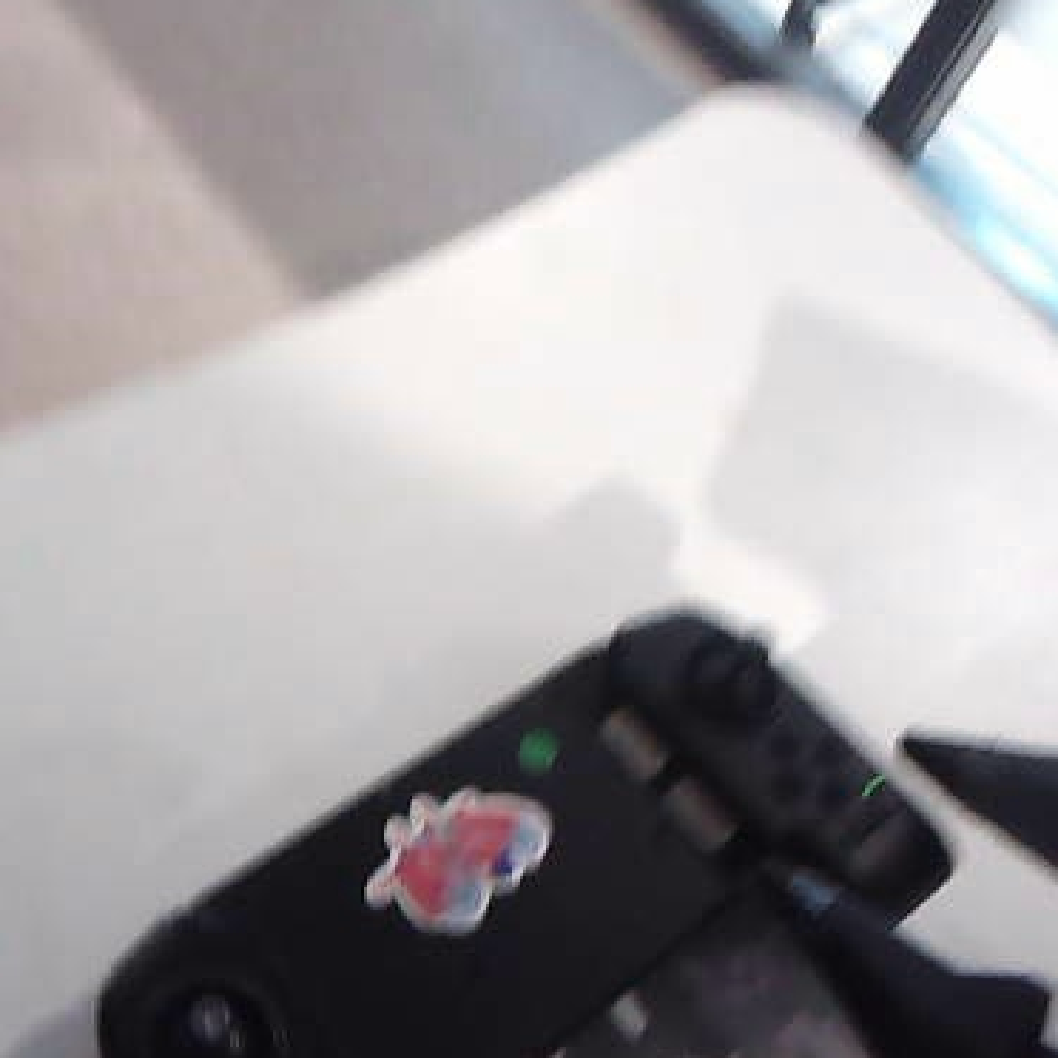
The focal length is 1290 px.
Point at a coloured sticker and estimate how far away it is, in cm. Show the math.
Position in the image: (462, 854)
Edge pixels: (436, 933), (481, 792)
Span in the image = √((481 - 436)² + (933 - 792)²) = 148 px
True span ≈ 3.9 cm
Depth = focal length × true span / span in the image = 1290 × 3.9 / 148 = 34.0 cm
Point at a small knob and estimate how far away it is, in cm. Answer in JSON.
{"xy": [220, 1019], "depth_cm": 28.9}
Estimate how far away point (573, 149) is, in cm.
162.3
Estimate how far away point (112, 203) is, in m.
1.411
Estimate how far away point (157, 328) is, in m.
1.339
